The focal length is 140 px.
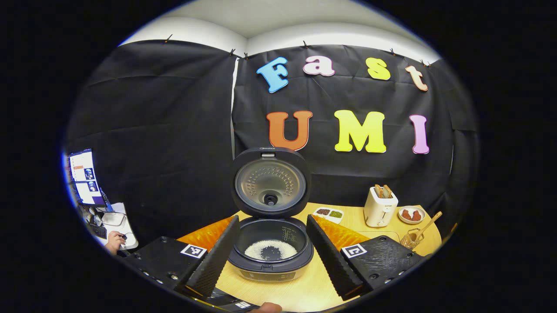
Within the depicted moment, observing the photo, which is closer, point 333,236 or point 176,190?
point 333,236

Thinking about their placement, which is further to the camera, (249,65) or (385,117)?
(249,65)

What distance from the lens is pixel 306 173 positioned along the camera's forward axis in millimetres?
327

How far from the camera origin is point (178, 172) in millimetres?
703

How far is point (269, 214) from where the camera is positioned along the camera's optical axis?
382 mm

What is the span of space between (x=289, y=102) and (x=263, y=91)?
235 mm

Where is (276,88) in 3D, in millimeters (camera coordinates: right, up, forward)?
(-14, 562, 866)

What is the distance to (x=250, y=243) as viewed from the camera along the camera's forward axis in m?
0.340

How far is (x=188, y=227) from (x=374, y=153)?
1372 mm

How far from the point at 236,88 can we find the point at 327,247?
3.797 ft

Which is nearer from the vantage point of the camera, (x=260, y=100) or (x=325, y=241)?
(x=325, y=241)

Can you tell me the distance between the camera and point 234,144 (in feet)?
3.340

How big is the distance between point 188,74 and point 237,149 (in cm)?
75.1

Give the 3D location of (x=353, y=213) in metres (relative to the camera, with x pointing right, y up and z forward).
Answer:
(0.396, -0.331, 0.597)

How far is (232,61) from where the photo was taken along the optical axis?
85.8 centimetres

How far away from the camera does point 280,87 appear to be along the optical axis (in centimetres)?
85.5

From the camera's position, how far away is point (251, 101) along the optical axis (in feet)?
3.062
